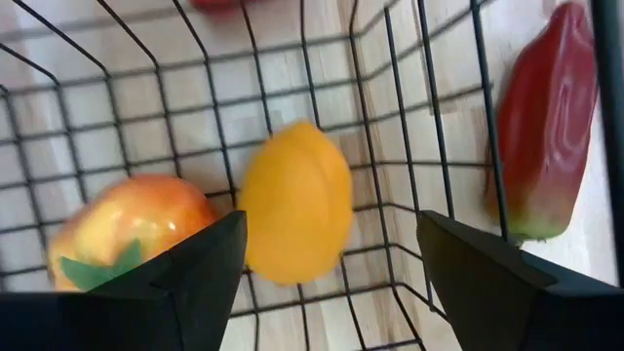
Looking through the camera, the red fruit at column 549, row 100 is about 16.0 cm away.
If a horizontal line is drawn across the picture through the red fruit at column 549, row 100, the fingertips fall below it.
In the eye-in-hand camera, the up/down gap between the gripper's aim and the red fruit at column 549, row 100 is 3.4 cm up.
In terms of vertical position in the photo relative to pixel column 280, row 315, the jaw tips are further up.
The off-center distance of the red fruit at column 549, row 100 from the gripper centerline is 11.2 cm to the right.
